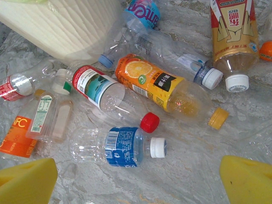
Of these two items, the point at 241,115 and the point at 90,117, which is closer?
the point at 241,115

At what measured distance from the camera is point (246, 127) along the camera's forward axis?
0.837 ft

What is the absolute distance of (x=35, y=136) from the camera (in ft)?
1.023

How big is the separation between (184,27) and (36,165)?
377 millimetres

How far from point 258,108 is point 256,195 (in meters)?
0.240

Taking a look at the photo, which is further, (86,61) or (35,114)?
(86,61)

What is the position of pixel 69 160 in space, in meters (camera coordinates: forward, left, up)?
(0.336, 0.136, -0.119)

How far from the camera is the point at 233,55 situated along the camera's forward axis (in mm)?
243

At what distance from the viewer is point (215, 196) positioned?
0.774 feet

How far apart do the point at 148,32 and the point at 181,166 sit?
0.829 feet

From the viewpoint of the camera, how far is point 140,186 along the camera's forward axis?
0.274 m

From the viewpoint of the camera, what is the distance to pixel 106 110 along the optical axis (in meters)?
0.298

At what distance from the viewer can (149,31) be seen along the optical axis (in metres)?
0.330

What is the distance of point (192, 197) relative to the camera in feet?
0.804

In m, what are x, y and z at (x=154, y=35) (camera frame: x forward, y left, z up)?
(0.318, -0.034, 0.129)

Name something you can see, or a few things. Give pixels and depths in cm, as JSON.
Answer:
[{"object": "orange label", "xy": [17, 136], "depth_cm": 33.0}, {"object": "red-cap bottle", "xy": [102, 89], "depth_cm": 29.4}, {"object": "red-and-gold bottle", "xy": [233, 29], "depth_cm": 25.0}, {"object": "orange juice bottle", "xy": [157, 84], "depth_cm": 26.6}, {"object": "blue-label bottle", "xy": [125, 146], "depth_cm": 24.2}]

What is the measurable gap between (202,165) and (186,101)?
10.4cm

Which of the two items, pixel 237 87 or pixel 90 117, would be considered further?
pixel 90 117
